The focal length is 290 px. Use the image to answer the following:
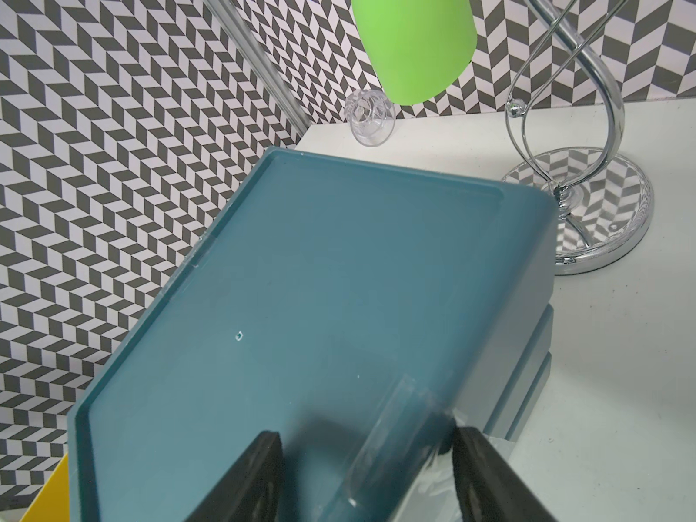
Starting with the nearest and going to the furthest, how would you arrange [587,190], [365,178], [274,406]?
[274,406] → [365,178] → [587,190]

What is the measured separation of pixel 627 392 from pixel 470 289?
0.244 meters

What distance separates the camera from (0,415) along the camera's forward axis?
0.519 metres

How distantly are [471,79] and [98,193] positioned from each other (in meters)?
0.689

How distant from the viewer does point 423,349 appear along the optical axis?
0.087 meters

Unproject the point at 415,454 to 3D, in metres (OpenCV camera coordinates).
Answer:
(0.017, 0.046, 0.075)

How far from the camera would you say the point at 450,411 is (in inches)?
3.11

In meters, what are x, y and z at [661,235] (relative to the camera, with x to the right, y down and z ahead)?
(0.285, -0.022, 0.276)

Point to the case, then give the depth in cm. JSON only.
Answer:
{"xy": [317, 294], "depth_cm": 12.7}

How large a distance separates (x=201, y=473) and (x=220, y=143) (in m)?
0.723

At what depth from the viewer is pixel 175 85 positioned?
602 mm

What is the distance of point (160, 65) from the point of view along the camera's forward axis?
0.576m

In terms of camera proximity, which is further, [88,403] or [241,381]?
[88,403]

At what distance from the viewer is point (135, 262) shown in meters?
0.623

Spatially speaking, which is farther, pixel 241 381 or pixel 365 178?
pixel 365 178

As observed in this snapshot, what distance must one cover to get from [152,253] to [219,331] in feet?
2.035

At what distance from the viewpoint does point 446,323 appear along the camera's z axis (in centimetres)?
8.7

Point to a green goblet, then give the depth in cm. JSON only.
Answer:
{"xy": [416, 40], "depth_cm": 21.8}

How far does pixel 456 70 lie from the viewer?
23.6 centimetres
